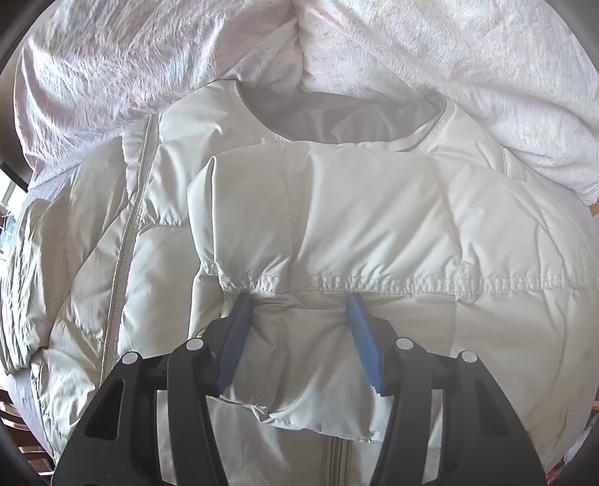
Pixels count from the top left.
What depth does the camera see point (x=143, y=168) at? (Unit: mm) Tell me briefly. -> Roughly 149 millimeters from the viewpoint.
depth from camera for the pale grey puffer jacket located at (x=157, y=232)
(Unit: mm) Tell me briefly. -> About 129 millimeters.
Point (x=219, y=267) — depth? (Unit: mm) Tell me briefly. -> I'd estimate 102 millimeters.
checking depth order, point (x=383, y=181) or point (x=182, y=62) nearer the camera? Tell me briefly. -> Pretty sure it's point (x=383, y=181).
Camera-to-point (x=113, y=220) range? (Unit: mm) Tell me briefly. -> About 136 millimeters.
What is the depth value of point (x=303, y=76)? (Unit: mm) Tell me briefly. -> About 178 millimeters from the camera.
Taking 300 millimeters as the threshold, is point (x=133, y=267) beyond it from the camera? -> no
